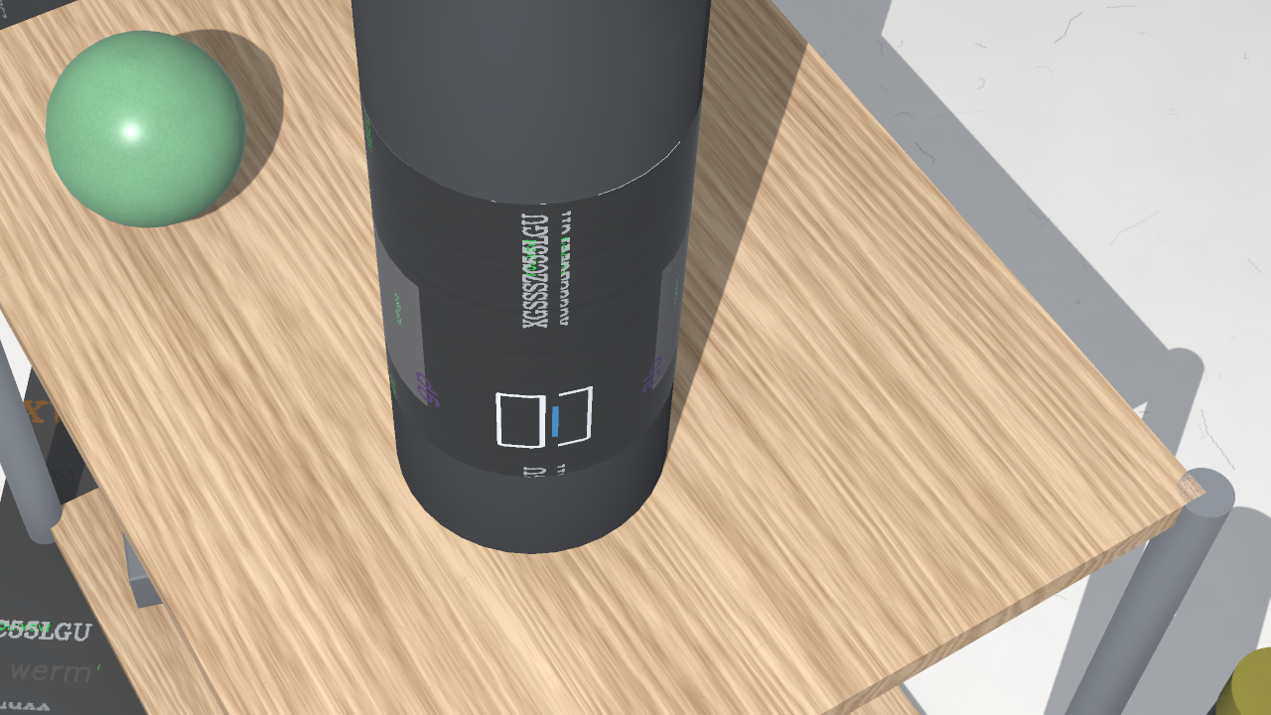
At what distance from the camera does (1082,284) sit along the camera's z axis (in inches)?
38.42

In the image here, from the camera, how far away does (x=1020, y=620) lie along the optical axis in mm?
874

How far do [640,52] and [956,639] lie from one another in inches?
8.41

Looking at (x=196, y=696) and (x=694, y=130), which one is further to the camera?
(x=196, y=696)

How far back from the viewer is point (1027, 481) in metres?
0.584

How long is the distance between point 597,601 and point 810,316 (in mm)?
113

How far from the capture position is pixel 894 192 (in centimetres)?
64.2

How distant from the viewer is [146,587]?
83.6 centimetres

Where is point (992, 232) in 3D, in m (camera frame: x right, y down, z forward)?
(0.169, -0.059, 0.991)

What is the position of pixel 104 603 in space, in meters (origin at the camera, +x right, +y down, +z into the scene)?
(-0.215, 0.100, 0.849)

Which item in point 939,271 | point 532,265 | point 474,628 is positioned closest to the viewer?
point 532,265

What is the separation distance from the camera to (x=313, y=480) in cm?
57.5

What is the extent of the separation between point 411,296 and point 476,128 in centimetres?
7.4

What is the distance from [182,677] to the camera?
2.729 ft

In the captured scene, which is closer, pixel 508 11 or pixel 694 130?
pixel 508 11

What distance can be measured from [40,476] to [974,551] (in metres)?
0.426

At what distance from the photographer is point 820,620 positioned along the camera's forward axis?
21.93 inches
